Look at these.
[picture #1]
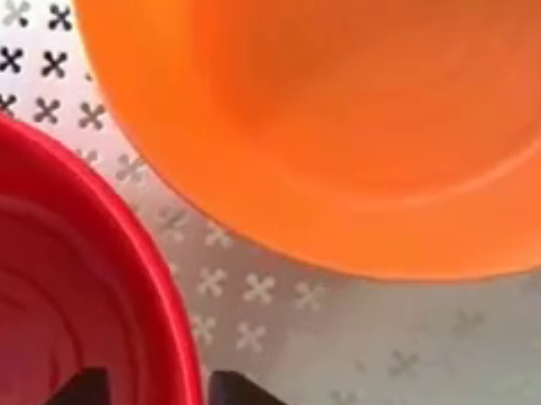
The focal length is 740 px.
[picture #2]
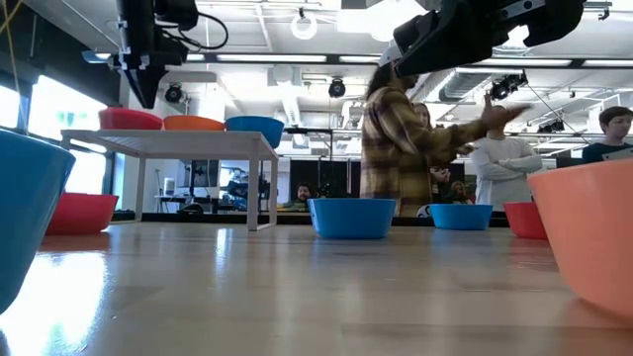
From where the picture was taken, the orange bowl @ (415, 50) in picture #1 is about 16.2 centimeters away.
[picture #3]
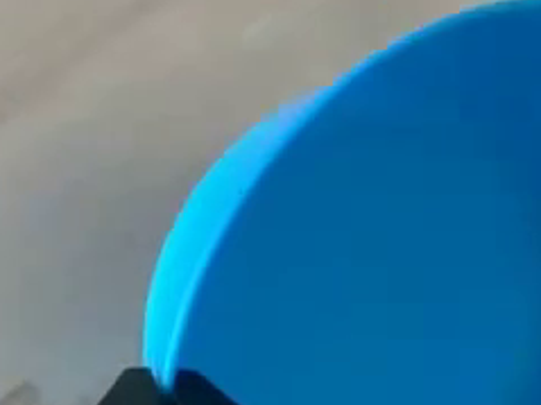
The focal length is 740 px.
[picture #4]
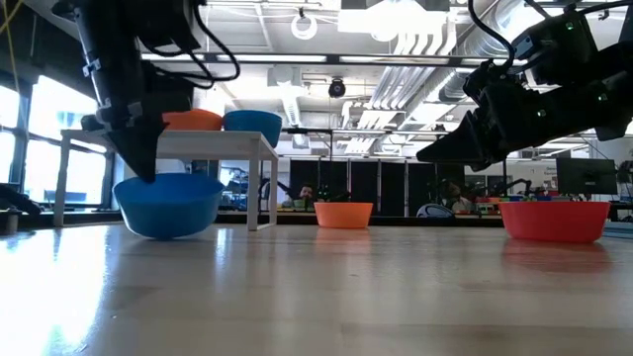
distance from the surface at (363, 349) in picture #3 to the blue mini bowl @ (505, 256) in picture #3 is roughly 3.3 centimeters
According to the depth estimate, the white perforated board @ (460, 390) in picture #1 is 16.7 centimeters from the camera.
